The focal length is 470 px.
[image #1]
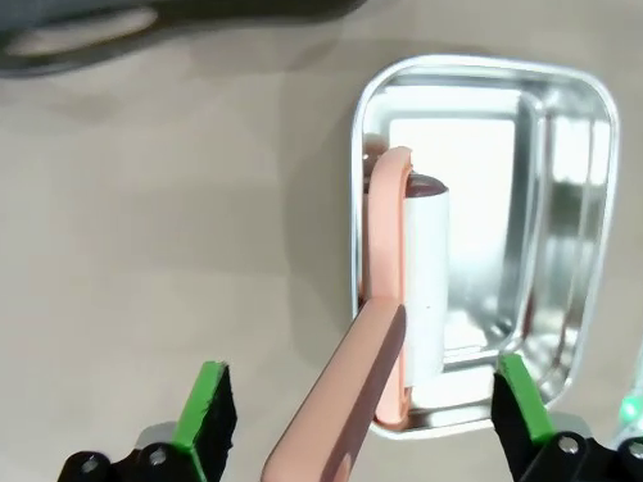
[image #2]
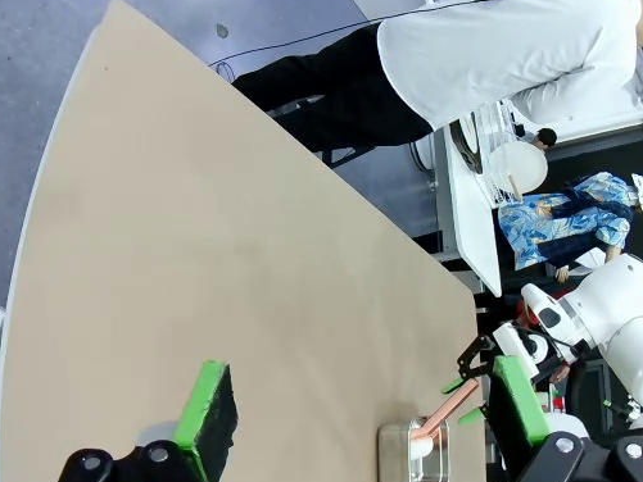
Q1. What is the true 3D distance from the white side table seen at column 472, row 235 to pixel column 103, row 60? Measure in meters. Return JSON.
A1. {"estimate_m": 1.310}

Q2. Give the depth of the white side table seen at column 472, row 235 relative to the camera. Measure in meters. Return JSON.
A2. {"estimate_m": 1.464}

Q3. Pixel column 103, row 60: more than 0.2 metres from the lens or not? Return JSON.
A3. {"estimate": true}

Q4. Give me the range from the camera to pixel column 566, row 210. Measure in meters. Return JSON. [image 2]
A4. {"estimate_m": 1.937}

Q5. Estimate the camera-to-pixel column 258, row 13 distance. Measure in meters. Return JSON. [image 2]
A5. {"estimate_m": 2.103}

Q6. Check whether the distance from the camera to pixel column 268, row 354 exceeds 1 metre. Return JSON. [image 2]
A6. {"estimate": false}

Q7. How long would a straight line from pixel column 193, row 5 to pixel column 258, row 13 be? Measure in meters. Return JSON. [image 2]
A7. {"estimate_m": 0.497}

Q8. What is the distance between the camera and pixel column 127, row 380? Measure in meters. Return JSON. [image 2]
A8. {"estimate_m": 0.326}

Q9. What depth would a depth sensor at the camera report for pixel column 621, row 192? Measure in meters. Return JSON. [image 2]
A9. {"estimate_m": 1.799}

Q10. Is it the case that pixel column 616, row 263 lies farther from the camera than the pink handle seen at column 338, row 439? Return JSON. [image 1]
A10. {"estimate": true}

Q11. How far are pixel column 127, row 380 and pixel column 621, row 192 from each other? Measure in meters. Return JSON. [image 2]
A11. {"estimate_m": 2.131}

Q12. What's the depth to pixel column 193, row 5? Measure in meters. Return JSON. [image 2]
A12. {"estimate_m": 1.686}

